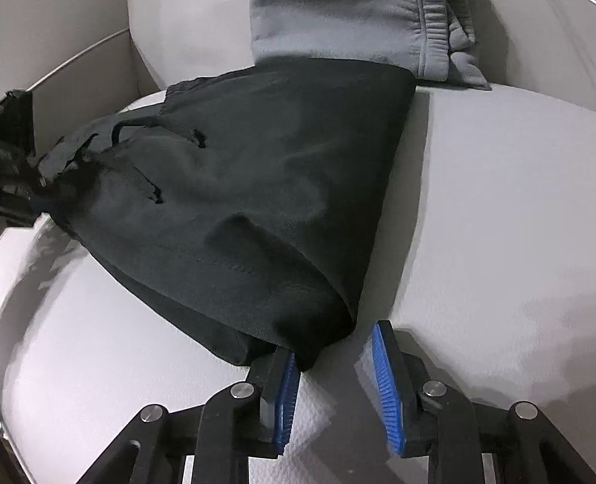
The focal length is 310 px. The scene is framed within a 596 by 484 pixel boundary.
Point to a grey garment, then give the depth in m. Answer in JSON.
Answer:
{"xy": [349, 14], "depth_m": 0.313}

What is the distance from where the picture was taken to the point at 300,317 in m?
0.12

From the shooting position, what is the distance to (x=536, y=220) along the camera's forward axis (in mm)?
151

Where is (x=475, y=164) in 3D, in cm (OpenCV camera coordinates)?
(12.9, -5.9, 19.5)

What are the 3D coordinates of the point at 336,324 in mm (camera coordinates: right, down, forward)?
(16, 36, 129)

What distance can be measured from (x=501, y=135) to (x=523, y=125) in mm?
47

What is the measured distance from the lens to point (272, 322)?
0.12 meters

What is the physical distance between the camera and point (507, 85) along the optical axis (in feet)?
0.98

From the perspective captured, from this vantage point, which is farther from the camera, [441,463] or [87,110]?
[87,110]

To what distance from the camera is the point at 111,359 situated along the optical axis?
0.15 meters

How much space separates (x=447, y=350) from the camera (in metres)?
0.12

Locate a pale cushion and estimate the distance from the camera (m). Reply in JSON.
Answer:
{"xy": [547, 223], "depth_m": 0.147}

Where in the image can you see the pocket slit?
(150, 178)

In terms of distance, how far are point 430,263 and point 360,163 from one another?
7.2 centimetres

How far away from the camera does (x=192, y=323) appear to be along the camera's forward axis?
14.6 centimetres

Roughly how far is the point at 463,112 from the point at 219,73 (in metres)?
0.48

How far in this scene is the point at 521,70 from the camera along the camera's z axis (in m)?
0.30

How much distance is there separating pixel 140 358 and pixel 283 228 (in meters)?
0.11

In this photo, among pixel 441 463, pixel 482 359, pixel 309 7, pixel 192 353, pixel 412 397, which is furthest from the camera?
pixel 309 7

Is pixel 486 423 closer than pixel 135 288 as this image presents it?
Yes
